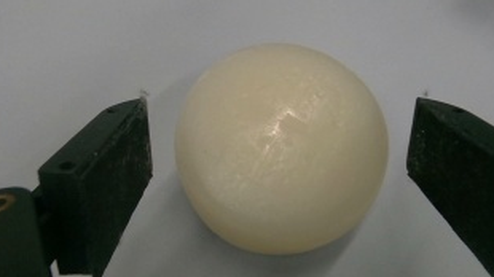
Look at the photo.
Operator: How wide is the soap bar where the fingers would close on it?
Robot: 6.3 cm
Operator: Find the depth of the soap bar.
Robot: 9.7 cm
